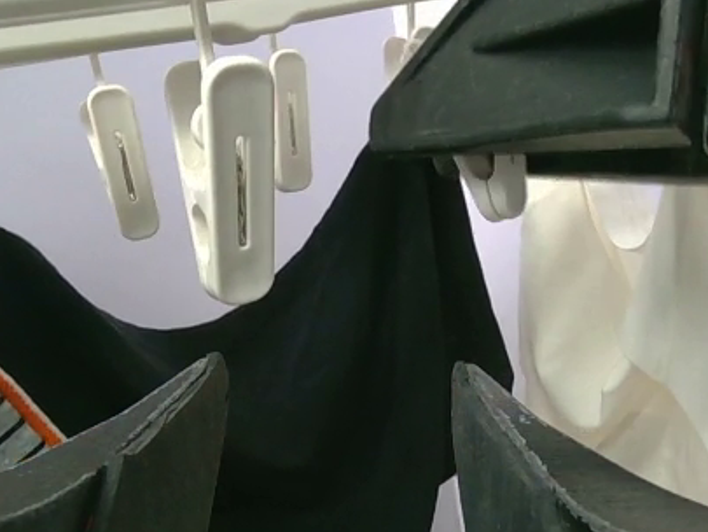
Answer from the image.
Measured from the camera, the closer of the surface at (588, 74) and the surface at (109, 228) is the surface at (588, 74).
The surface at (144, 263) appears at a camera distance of 46.7 centimetres.
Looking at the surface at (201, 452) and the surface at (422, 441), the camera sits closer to the surface at (201, 452).
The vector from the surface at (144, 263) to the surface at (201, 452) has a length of 36.0 centimetres.
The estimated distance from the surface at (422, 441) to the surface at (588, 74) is 20.6 centimetres.
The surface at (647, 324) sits 28.7 centimetres from the camera.
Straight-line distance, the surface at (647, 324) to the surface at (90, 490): 26.0 centimetres.
